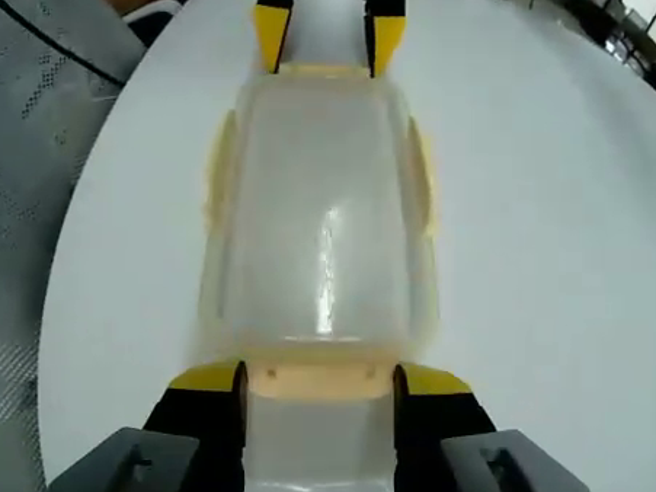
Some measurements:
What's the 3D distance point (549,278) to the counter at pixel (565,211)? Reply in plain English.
The straight-line distance between point (549,278) and the counter at pixel (565,211) is 59 millimetres.
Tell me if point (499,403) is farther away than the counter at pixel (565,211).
no
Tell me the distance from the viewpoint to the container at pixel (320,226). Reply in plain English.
Measured from the camera, the container at pixel (320,226) is 152 millimetres away.
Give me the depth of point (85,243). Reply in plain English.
The scene depth at point (85,243) is 141 millimetres.
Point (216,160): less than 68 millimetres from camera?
no
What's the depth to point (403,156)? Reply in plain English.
From the lens, point (403,156) is about 172 millimetres away.
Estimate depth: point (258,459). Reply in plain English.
The z-distance from the camera to point (258,459) is 113 millimetres.
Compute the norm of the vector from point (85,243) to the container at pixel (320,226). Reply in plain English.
The Euclidean distance from point (85,243) to the container at pixel (320,226) measures 140 millimetres.
